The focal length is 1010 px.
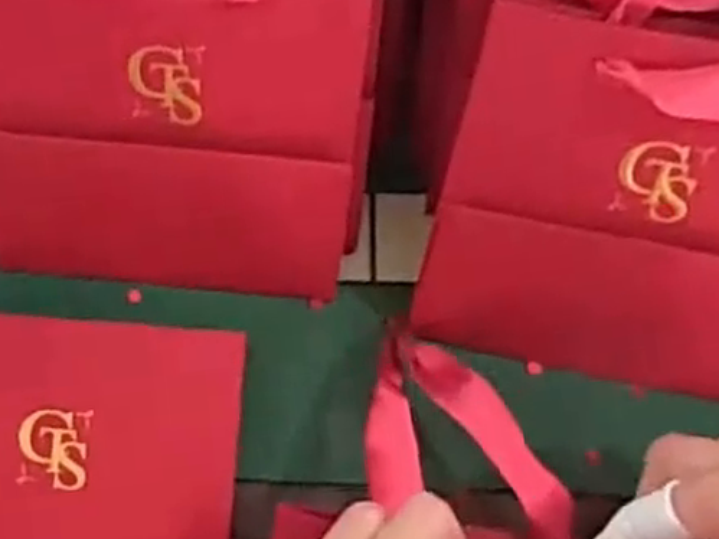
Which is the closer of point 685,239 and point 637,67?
point 637,67

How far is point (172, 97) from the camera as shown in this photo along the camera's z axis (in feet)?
1.197

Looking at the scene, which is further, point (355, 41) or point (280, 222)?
point (280, 222)

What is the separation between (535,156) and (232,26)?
0.377 feet

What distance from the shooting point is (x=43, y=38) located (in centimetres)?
35.0

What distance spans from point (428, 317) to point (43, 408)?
154 millimetres

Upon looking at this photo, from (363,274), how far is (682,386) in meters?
0.132

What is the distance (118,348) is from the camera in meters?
0.387

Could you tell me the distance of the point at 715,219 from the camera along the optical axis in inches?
14.72

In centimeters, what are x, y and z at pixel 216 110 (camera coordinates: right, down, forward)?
(-5.3, -5.8, 36.9)

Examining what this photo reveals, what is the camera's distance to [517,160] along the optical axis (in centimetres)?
36.8

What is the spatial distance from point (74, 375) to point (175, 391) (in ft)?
0.131

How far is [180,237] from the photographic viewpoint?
0.395 m

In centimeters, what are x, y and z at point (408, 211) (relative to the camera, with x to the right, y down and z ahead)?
(1.9, -2.4, 43.2)

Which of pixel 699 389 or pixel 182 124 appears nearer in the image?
pixel 182 124

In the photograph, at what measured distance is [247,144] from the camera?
37.7 centimetres

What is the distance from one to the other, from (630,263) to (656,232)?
0.052 feet

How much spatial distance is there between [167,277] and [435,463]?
0.130 meters

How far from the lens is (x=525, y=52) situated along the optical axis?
34.8cm

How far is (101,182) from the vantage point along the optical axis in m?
0.377

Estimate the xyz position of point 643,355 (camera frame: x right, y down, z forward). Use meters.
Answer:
(0.109, 0.034, 0.411)
